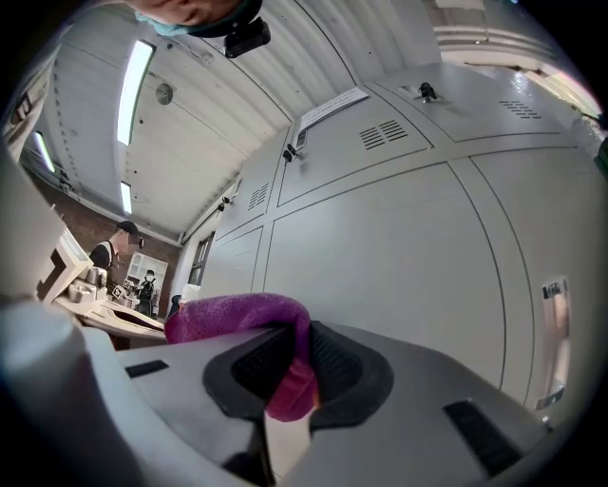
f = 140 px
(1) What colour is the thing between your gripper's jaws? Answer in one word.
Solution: Purple
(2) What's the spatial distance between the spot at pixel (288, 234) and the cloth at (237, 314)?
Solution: Straight line: 140 mm.
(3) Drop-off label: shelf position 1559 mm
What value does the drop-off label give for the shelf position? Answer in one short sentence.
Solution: The label gives a shelf position of 1559 mm.
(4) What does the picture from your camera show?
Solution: My gripper is holding a piece of purple cloth in front of a row of grey metal cabinets, with people working in the background.
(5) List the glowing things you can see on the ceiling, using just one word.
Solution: Lights
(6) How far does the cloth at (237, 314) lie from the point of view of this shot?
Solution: I'd say 91 mm.
